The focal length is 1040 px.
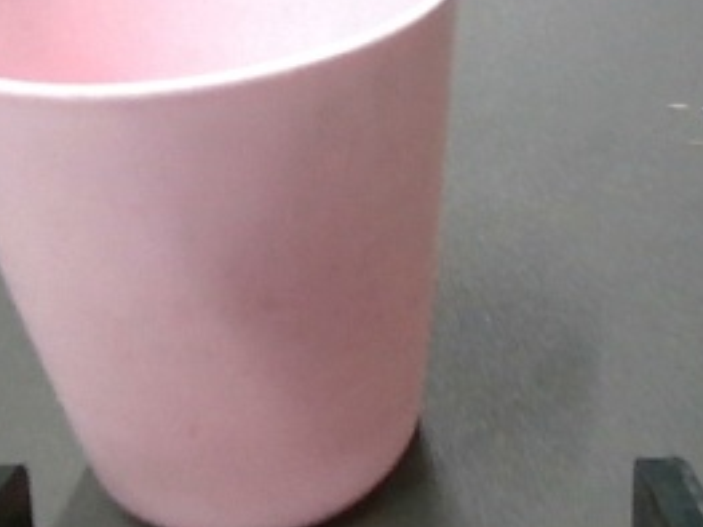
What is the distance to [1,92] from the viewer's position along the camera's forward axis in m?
0.113

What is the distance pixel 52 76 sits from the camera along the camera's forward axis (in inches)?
6.47

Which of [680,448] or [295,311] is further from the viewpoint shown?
[680,448]

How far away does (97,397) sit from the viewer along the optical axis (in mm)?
149

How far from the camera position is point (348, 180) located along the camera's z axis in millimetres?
126

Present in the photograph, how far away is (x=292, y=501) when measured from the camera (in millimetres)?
158

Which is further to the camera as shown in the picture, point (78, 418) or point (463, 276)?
point (463, 276)

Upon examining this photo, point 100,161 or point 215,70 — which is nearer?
point 100,161

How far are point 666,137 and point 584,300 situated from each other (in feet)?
0.248

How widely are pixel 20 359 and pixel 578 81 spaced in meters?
0.172

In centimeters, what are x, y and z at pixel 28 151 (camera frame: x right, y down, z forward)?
(-3.6, -1.3, 11.8)

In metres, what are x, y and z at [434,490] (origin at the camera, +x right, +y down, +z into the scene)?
(0.013, 0.036, 0.170)

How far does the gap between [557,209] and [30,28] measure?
12.7 centimetres

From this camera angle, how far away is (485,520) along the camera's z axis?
6.46 inches

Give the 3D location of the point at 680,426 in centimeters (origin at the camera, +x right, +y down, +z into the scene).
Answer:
(5.6, 2.7, 17.6)

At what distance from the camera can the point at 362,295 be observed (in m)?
0.140

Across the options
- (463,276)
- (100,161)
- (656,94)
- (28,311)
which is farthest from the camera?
(656,94)

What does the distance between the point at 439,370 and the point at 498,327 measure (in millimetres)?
17

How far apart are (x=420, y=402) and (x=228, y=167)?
3.28 inches

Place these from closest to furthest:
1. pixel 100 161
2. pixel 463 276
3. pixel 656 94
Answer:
pixel 100 161, pixel 463 276, pixel 656 94

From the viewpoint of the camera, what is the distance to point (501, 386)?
0.189 metres

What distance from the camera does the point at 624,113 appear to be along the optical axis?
0.276 m

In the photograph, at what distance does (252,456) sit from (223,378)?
0.053 ft
